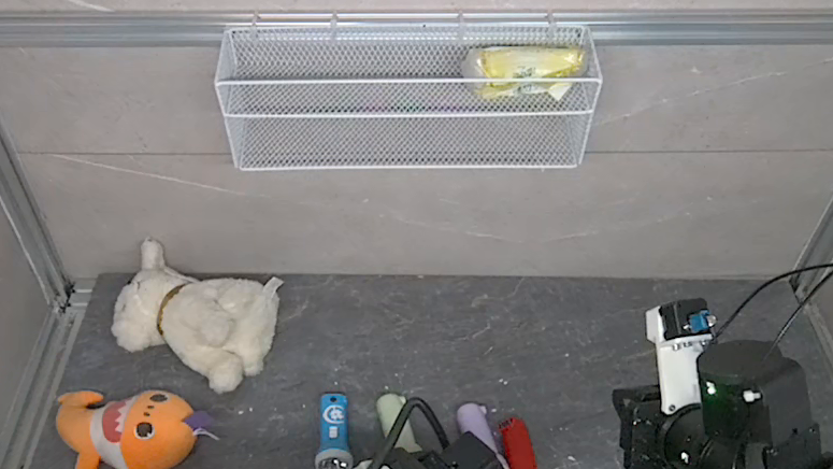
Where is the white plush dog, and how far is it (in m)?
(225, 328), 1.044 m
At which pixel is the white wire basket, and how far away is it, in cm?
(462, 96), 91.8 cm
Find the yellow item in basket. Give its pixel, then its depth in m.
(516, 69), 0.861 m
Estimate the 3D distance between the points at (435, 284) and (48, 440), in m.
0.600
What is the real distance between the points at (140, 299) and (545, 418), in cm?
58.5
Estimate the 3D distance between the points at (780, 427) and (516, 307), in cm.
69.4
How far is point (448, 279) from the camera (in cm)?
124.1
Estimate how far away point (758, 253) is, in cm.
123.7
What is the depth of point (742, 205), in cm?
115.9
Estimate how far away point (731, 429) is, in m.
0.551
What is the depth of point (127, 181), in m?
1.122
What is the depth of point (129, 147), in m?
1.070
